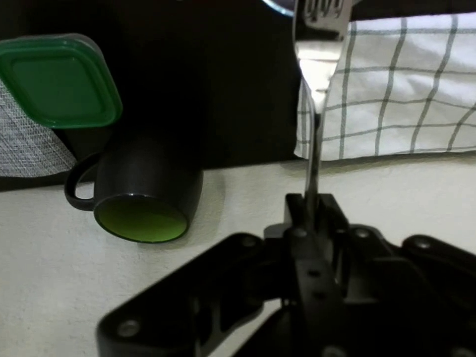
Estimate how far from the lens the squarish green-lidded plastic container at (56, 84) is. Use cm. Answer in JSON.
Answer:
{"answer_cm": 30.7}
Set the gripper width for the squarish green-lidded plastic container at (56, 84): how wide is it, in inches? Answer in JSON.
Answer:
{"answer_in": 3.6}
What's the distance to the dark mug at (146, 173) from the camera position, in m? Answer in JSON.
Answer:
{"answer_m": 0.320}
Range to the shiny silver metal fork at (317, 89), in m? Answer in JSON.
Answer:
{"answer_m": 0.163}
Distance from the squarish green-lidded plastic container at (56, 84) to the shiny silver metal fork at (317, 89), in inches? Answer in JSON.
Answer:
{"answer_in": 9.5}
